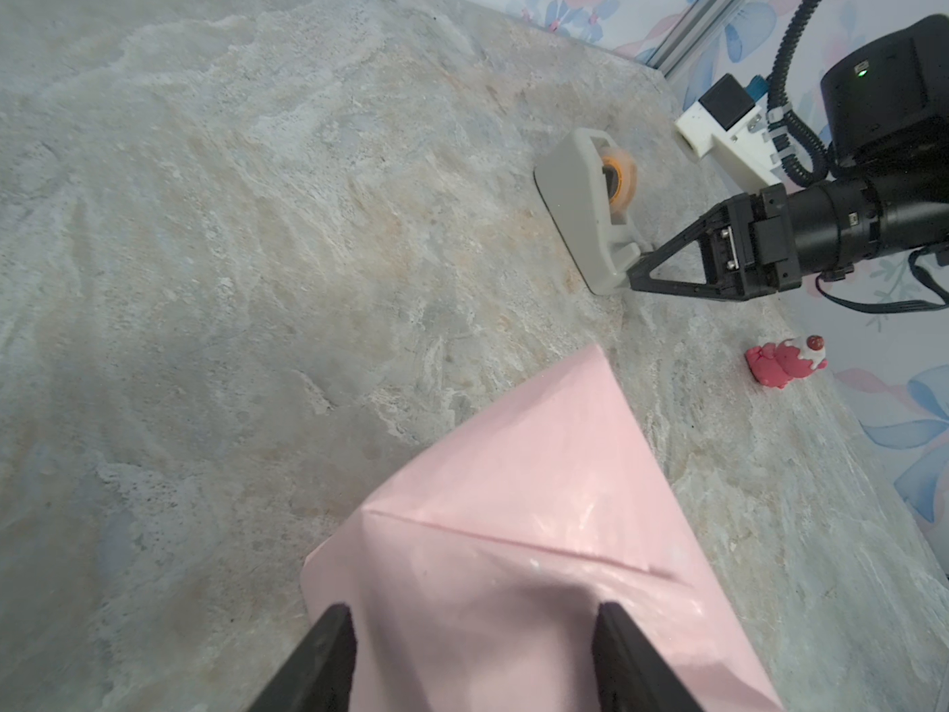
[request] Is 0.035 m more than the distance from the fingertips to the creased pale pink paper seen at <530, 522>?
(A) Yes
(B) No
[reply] (A) Yes
